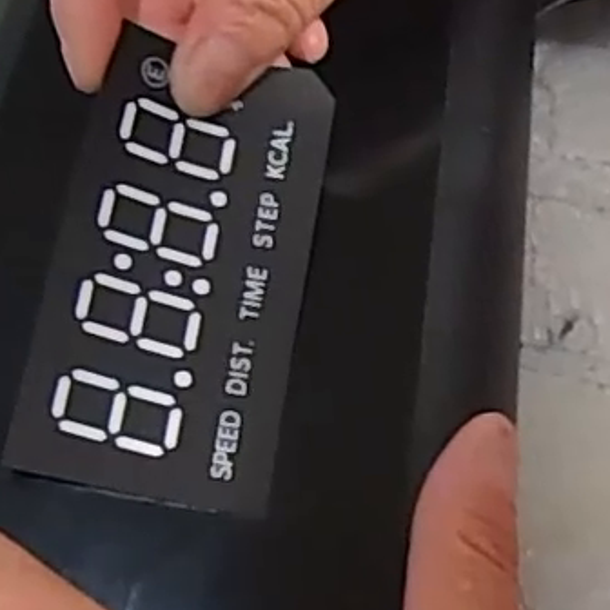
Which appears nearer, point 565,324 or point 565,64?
point 565,324

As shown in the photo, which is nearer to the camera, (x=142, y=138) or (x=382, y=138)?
(x=142, y=138)

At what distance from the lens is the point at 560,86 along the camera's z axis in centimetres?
30.0

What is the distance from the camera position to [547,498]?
24.6cm

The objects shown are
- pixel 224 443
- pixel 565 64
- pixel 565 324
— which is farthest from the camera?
pixel 565 64

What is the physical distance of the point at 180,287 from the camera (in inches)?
8.19

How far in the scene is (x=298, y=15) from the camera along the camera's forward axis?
209mm

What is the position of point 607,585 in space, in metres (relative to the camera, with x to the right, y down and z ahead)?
(0.064, 0.060, 0.239)

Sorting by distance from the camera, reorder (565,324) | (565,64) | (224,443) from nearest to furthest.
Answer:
(224,443)
(565,324)
(565,64)

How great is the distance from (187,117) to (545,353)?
106 millimetres

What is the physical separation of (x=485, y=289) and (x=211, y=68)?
7.3 centimetres

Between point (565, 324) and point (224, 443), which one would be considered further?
point (565, 324)

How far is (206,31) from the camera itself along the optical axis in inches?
8.25

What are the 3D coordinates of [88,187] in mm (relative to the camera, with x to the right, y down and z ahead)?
(-43, -23, 206)

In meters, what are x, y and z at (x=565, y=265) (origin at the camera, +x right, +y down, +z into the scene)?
(0.065, -0.010, 0.273)

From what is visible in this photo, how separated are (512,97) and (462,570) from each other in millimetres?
133

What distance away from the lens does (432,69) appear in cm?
29.3

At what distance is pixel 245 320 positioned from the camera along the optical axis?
209 mm

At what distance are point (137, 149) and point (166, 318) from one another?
0.116ft

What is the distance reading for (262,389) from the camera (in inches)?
8.02

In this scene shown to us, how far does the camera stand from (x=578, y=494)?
247 mm
